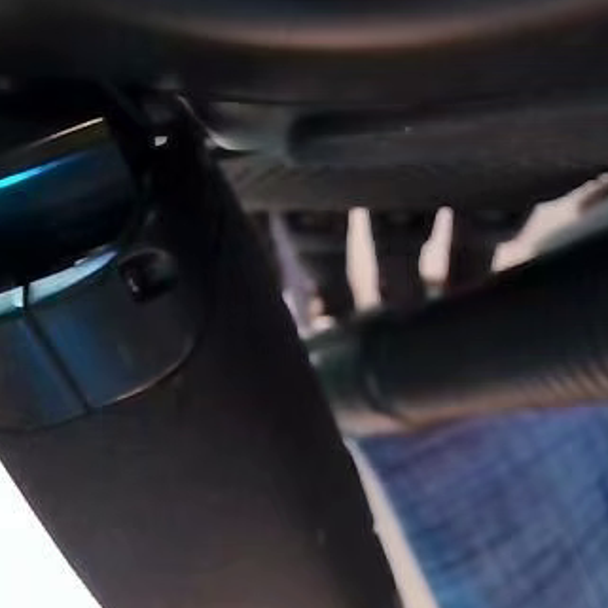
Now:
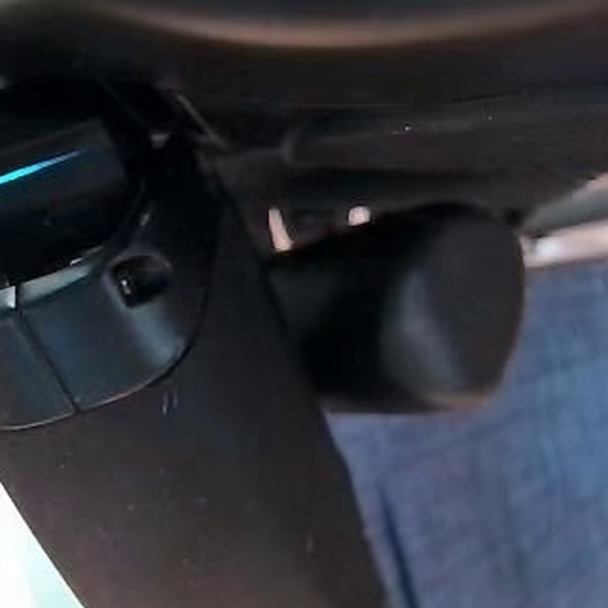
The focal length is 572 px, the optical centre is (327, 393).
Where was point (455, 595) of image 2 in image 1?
out of view
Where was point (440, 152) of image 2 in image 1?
on the gripper
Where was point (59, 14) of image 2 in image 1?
on the gripper
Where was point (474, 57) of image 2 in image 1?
on the gripper
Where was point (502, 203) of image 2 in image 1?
on the gripper
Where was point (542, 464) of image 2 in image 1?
out of view
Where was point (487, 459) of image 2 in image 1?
out of view
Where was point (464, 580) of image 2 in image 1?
out of view
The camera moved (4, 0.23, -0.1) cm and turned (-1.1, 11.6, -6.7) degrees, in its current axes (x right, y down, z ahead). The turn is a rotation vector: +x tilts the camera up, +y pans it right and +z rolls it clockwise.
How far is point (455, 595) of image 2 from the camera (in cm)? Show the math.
In image 1: out of view, so can't triangulate
Estimated depth ≈ 29.8 cm
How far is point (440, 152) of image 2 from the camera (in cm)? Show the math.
In image 1: it moves with the camera, so can't triangulate
Estimated depth ≈ 6.5 cm
